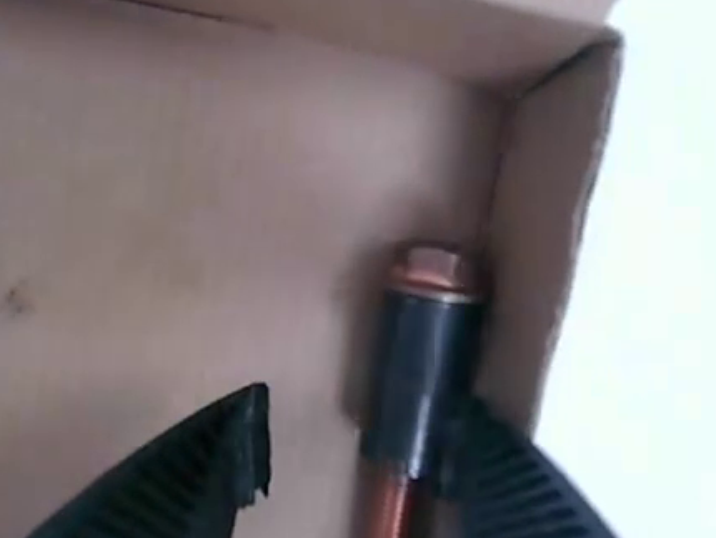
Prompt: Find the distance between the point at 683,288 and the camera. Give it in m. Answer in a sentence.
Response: The camera is separated from the point at 683,288 by 0.160 m.

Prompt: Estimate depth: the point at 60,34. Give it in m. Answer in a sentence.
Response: The camera's distance to the point at 60,34 comes out to 0.144 m.

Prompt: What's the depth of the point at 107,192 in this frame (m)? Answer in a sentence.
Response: The estimated depth of the point at 107,192 from the camera is 0.149 m.

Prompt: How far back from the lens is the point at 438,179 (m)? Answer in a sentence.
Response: The point at 438,179 has a depth from the camera of 0.153 m.

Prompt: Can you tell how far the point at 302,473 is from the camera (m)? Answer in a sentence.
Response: The camera depth at the point at 302,473 is 0.159 m.

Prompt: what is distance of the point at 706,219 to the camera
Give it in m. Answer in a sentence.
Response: From the viewpoint of this photo, the point at 706,219 is 0.158 m away.

